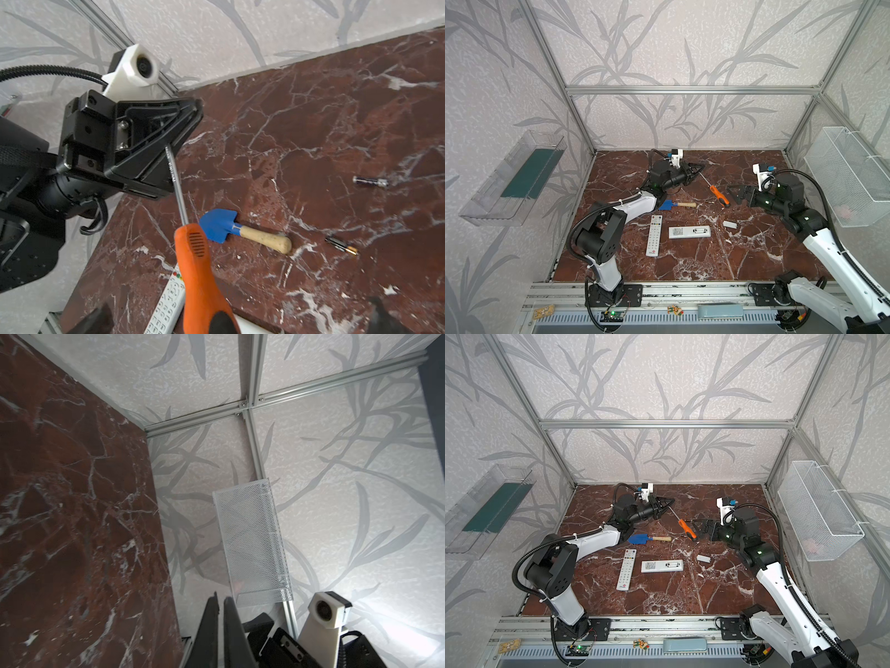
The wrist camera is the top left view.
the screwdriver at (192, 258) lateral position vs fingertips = left by 23 millimeters
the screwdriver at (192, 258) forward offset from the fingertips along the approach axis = 49 millimeters
